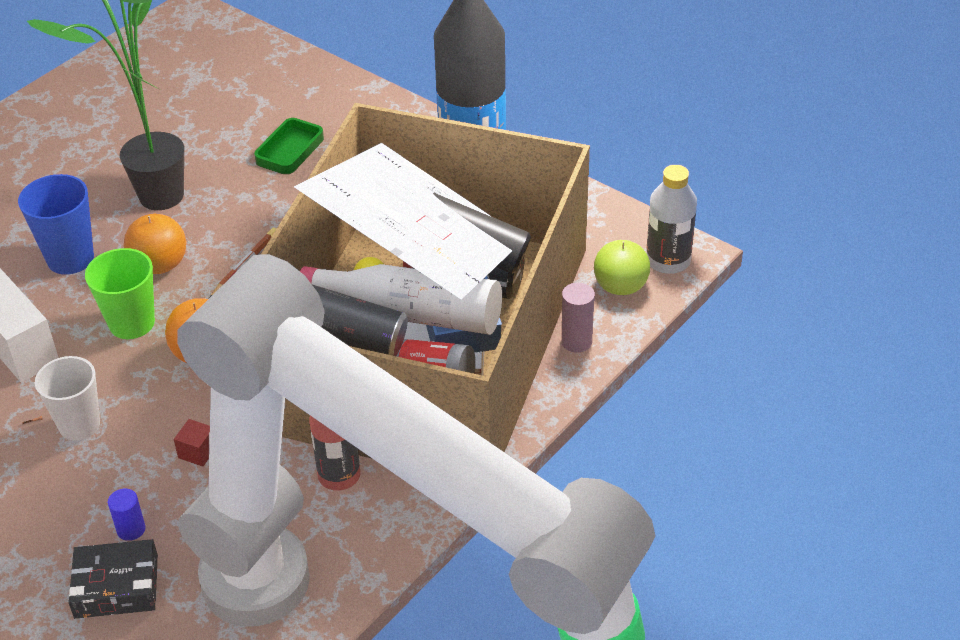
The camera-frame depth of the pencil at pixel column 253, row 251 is 1.95 m.
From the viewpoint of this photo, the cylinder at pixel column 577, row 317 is 1.78 m away.
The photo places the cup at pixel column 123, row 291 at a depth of 1.79 m.
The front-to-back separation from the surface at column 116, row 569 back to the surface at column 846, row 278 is 1.62 m.
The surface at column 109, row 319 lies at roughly 1.83 m from the camera.
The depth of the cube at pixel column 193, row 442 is 1.69 m.
